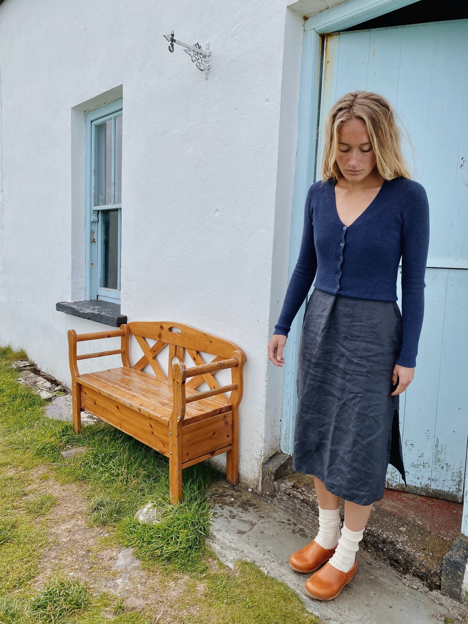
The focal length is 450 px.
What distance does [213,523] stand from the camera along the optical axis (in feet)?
7.30

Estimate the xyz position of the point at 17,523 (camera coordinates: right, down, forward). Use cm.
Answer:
(-110, 108, 228)

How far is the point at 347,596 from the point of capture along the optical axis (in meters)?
1.78

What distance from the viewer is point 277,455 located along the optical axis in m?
2.56

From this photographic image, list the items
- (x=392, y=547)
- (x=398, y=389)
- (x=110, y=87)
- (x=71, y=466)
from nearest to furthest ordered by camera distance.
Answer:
(x=398, y=389) → (x=392, y=547) → (x=71, y=466) → (x=110, y=87)

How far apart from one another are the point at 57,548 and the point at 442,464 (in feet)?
6.33

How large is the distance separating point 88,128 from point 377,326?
3595 mm

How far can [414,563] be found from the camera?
1.83m

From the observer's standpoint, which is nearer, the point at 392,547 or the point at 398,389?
the point at 398,389

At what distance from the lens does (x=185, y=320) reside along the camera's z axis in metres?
2.96

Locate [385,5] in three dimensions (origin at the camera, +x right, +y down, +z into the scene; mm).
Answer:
(685, -1384, 2023)

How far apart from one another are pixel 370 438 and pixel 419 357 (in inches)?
34.3

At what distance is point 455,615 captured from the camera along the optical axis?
1.69m

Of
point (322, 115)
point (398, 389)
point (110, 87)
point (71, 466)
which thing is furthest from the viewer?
point (110, 87)

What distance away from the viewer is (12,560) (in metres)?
2.00

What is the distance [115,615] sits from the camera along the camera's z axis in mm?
1706

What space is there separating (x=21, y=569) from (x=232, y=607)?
3.05 ft

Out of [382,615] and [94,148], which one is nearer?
[382,615]

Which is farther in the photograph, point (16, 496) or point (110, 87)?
point (110, 87)

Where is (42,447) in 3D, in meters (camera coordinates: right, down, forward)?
(-1.31, 0.93, 3.07)

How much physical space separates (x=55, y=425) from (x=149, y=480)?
3.86 ft

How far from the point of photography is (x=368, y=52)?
2262 mm

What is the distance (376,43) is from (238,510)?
8.14 feet
